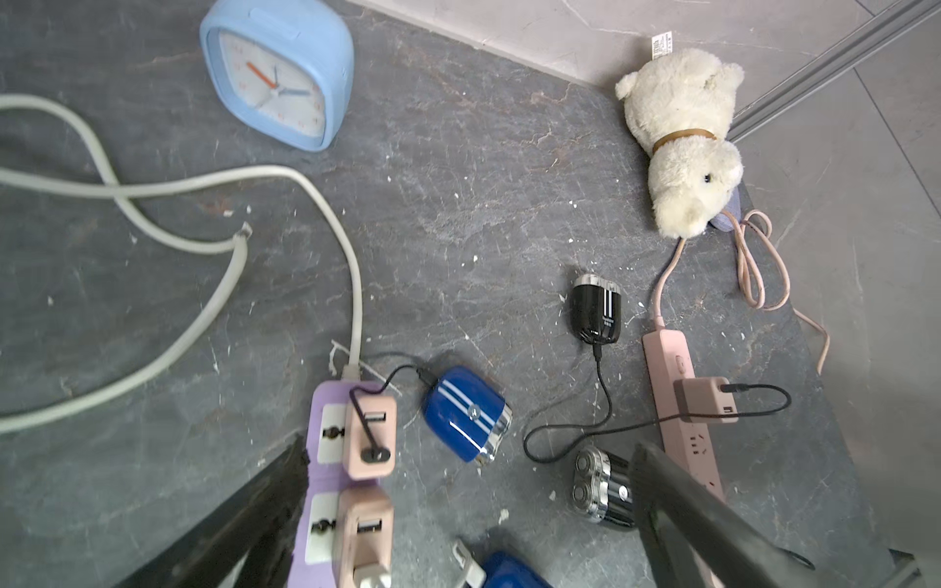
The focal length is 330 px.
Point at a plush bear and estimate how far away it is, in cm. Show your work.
Location: (682, 102)
Edge pixels: (672, 53), (716, 227)
Size in the image = √((716 − 672)² + (227 − 53)²) = 179 px
True size ≈ 25.7 cm
Distance from the camera = focal length × true size ÷ size in the image = 330 × 25.7 ÷ 179 = 47.4 cm
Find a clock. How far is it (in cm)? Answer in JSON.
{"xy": [277, 71], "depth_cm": 24.6}
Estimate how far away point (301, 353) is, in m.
0.253
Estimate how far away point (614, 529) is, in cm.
29.4
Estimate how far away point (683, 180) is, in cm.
44.5
